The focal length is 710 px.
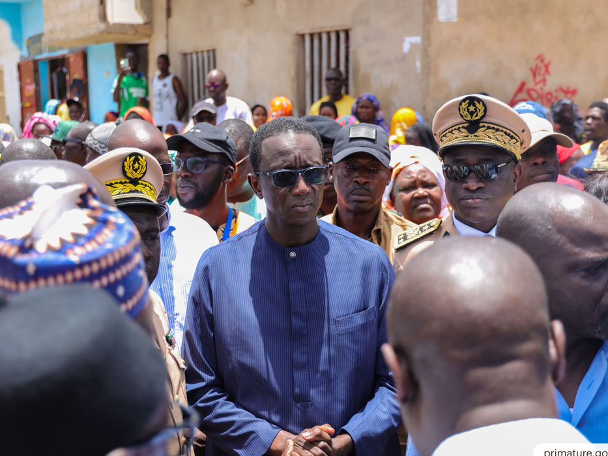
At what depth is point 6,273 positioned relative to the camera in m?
1.28

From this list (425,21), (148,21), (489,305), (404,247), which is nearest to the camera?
(489,305)

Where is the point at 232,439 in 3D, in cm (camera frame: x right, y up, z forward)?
(-26, -76, 256)

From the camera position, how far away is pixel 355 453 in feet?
8.35

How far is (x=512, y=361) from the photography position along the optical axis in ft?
4.29

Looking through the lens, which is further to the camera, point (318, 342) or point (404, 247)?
point (404, 247)

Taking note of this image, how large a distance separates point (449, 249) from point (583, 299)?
77 cm

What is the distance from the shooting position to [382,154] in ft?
12.2

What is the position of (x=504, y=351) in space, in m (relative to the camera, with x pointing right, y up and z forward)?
(0.36, -0.22, 1.30)

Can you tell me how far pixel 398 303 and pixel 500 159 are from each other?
199cm

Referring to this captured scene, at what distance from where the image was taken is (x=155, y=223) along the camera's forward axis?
2.71m

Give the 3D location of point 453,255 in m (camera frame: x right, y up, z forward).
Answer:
(0.30, -0.05, 1.42)

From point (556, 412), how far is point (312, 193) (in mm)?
1597

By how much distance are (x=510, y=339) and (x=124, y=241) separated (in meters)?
0.75

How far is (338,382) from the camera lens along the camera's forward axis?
2623mm

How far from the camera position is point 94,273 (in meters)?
1.29

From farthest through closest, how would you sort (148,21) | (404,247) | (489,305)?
1. (148,21)
2. (404,247)
3. (489,305)

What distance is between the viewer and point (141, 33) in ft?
43.0

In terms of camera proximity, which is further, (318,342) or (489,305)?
(318,342)

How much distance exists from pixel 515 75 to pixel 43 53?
40.1 ft

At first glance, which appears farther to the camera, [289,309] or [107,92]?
[107,92]

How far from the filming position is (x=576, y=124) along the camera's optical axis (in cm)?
802

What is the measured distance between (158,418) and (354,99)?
852cm
